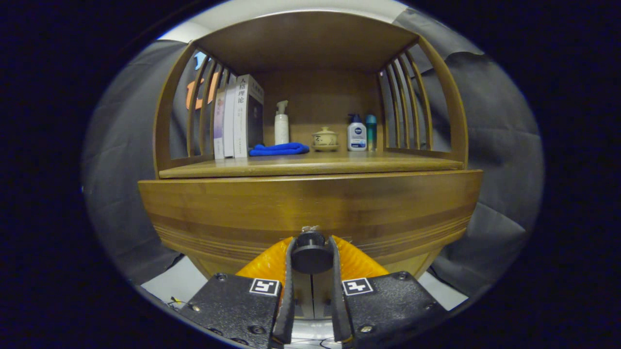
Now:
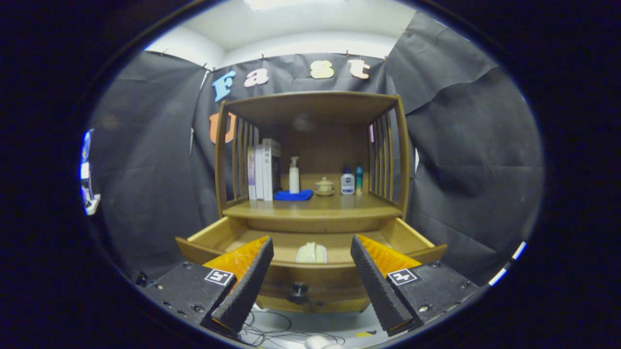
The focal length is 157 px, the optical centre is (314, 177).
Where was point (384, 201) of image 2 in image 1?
[419, 154]
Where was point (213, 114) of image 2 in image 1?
[192, 82]
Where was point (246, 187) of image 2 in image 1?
[210, 142]
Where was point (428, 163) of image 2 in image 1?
[443, 126]
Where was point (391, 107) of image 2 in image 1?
[413, 43]
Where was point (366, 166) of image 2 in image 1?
[380, 116]
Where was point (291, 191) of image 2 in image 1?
[276, 144]
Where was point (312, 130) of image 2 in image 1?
[306, 72]
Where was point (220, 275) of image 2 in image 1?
on the gripper
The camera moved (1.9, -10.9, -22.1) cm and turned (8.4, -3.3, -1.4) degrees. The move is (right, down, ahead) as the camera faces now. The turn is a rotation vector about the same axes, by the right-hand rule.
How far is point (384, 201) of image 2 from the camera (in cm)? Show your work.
Match in image 1: (419, 154)
Lens distortion: too large to triangulate
Depth ≈ 51.9 cm
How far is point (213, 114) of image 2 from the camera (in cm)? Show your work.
Match in image 1: (192, 82)
Lens distortion: too large to triangulate
Depth ≈ 101.7 cm
